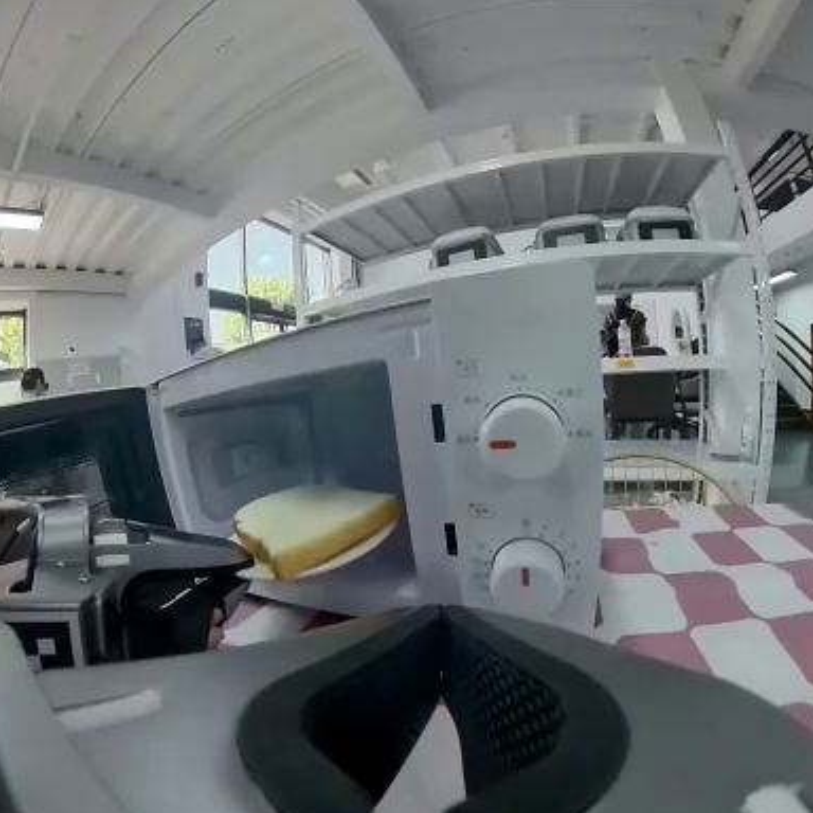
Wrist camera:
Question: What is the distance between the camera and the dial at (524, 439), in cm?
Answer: approximately 13 centimeters

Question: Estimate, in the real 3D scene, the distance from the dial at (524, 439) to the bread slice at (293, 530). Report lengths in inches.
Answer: approximately 7 inches

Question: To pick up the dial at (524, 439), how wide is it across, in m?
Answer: approximately 0.04 meters

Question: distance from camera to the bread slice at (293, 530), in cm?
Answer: approximately 21 centimeters

